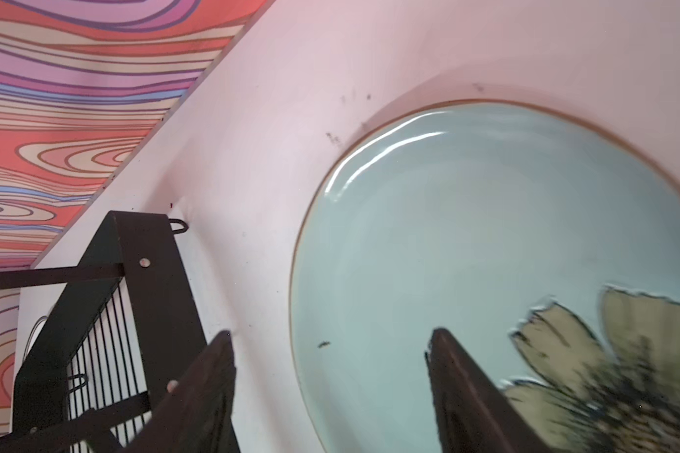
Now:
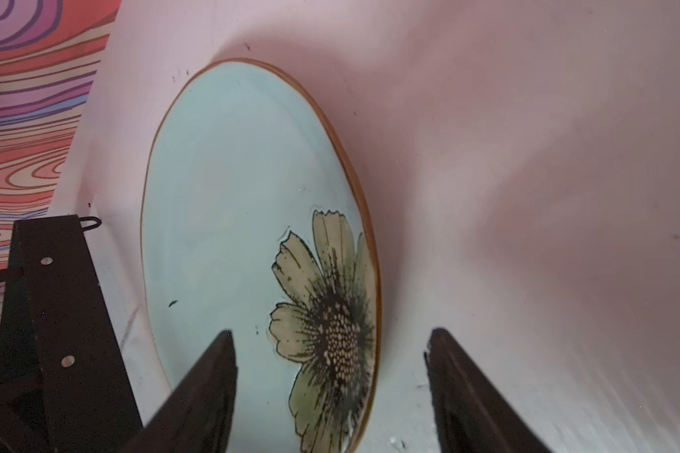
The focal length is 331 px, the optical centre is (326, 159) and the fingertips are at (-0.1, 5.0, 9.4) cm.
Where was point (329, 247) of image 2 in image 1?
[634, 334]
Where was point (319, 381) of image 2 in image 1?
out of view
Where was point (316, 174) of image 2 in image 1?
[623, 247]
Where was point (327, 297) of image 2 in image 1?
[622, 392]
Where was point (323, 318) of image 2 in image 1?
[609, 414]
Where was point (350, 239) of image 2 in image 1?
out of view
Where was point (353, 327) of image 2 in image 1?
out of view
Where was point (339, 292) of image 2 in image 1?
[652, 391]
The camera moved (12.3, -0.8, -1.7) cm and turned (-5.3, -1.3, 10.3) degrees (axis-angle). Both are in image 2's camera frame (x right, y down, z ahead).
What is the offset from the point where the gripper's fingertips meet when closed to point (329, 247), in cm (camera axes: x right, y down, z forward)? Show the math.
Same point in image 1: (634, 334)
Lens distortion: small
Corrected for the turn = (634, 334) rotated by (5.3, 1.3, -10.3) degrees = (660, 243)
Parallax in x = 660 - 329 = 331 px
Pixels from centre = 660 - 326 = 334 px
Depth = (focal length * move right - pixels from centre * move ahead) / parallax = (331 * 12.3 - 334 * (-1.7)) / 331 = (4071.3 - (-567.8)) / 331 = 4639.1 / 331 = 14.0 cm
Right of the camera ~ 0.2 cm
Down from the camera ~ 3.5 cm
Offset = (right, down, depth) - fingertips = (0.2, 3.5, 14.0) - (-0.1, 5.0, 9.4) = (0.3, -1.5, 4.6) cm
Is that point where the fingertips would close? no
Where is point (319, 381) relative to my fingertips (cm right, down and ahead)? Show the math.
Same point in image 1: out of view, so can't triangulate
Estimated depth ~ 14.9 cm
Right of the camera ~ -0.3 cm
Down from the camera ~ 9.4 cm
Offset = (right, down, depth) - fingertips = (-0.3, 9.4, 14.9) - (-0.1, 5.0, 9.4) = (-0.2, 4.4, 5.5) cm
Is that point where the fingertips would close? no
